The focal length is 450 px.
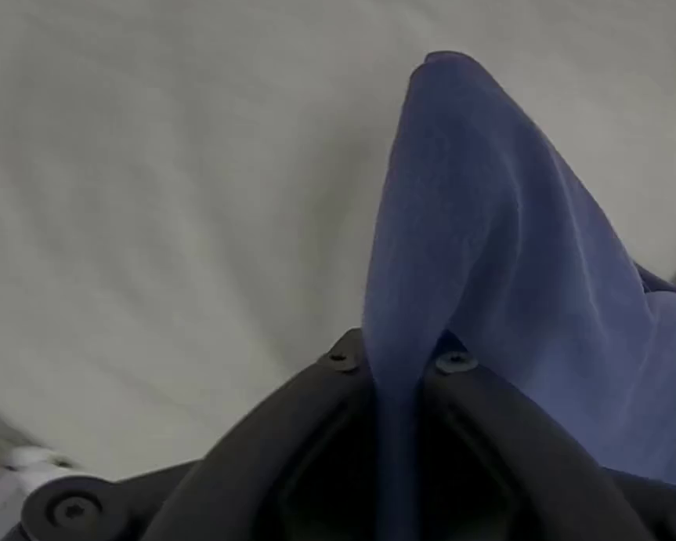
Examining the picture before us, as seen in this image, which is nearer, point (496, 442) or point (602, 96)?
point (496, 442)

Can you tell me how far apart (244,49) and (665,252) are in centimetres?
31.2

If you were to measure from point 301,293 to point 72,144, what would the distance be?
0.162m

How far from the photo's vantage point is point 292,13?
0.256 meters

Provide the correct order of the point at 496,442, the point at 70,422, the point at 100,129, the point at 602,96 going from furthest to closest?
the point at 602,96, the point at 100,129, the point at 70,422, the point at 496,442

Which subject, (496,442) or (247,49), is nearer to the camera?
(496,442)

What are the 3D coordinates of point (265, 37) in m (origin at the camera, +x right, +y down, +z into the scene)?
(-0.050, -0.144, 0.252)

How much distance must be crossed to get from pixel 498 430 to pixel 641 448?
0.245 metres

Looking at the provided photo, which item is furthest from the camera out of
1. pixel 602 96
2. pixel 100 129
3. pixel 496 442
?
pixel 602 96

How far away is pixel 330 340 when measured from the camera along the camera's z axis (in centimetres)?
22.8

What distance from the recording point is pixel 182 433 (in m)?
0.217

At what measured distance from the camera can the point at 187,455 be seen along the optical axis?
21.5cm

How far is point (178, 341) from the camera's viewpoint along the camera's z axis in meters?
0.223

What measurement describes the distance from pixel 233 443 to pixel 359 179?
189 mm

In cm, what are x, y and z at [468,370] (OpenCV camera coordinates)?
(2.7, 2.3, 9.3)

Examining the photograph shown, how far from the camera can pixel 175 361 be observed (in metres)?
0.222

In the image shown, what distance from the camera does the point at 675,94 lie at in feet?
0.890

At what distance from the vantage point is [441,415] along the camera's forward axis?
3.32 inches

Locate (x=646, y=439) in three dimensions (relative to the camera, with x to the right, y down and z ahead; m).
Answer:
(0.188, 0.125, 0.234)

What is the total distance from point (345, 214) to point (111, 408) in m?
0.165

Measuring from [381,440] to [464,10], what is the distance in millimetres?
289

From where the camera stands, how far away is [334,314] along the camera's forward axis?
23.1cm

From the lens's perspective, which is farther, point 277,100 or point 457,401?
point 277,100
